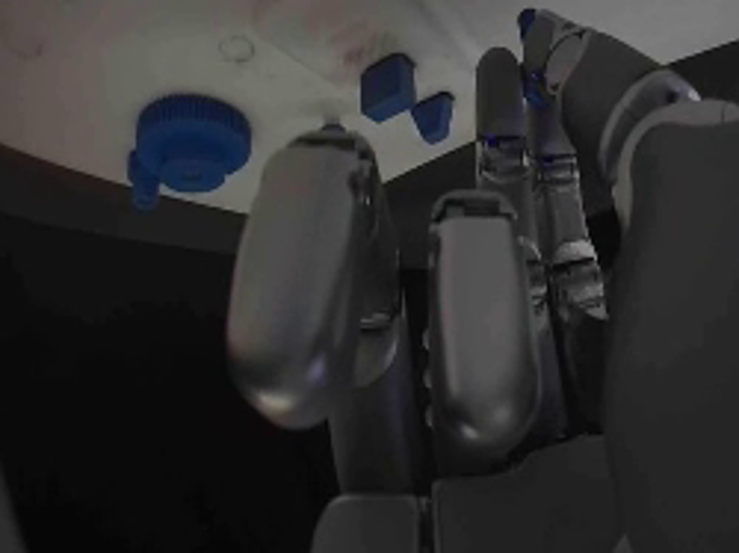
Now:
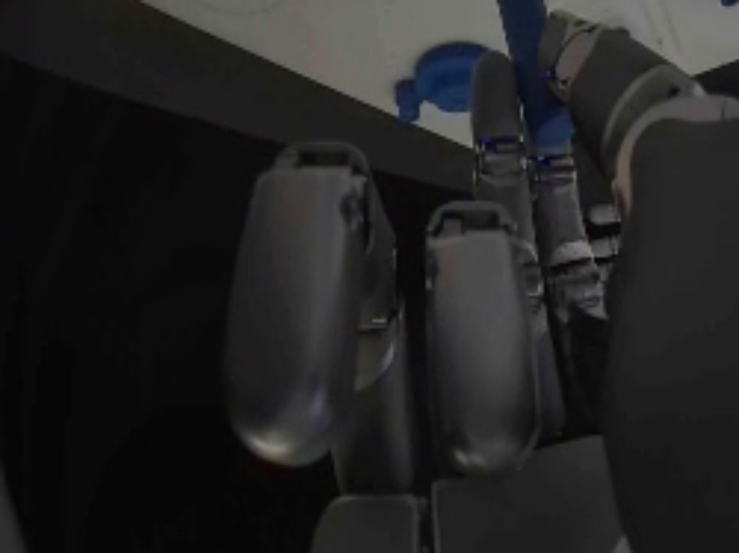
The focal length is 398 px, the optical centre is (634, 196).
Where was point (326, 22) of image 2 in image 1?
out of view
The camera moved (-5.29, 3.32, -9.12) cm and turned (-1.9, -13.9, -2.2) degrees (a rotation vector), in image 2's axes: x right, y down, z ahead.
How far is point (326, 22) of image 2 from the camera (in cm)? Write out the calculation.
Same point in image 1: out of view, so can't triangulate
Estimated depth: about 17.7 cm
